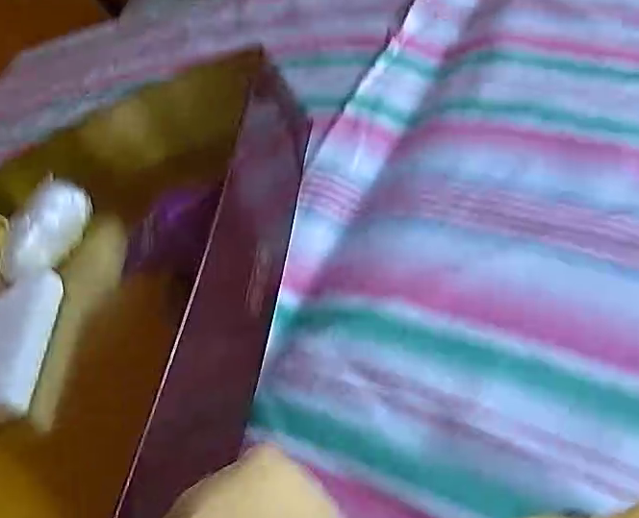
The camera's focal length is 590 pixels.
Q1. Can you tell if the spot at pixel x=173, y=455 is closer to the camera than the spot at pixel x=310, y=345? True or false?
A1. true

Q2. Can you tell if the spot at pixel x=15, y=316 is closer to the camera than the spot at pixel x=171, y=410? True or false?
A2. false

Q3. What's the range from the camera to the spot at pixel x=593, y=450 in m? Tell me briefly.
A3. About 0.165 metres from the camera.

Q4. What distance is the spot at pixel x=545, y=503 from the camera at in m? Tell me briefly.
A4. Looks like 0.160 metres.

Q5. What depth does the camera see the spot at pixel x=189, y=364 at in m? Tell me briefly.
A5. It's roughly 0.181 metres from the lens.

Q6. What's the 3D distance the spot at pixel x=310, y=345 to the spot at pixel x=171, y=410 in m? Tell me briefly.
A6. Around 0.074 metres, point to point.

